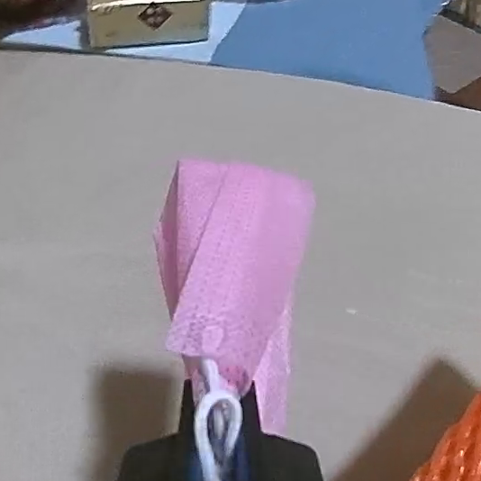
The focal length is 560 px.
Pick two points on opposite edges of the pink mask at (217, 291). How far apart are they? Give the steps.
Real size ≈ 3.3 cm
Edges: (160, 283), (292, 302)
Size in pixels = √((292 - 160)² + (302 - 283)²) = 133 px
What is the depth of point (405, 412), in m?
0.26
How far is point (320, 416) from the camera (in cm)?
26.3
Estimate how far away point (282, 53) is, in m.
0.52
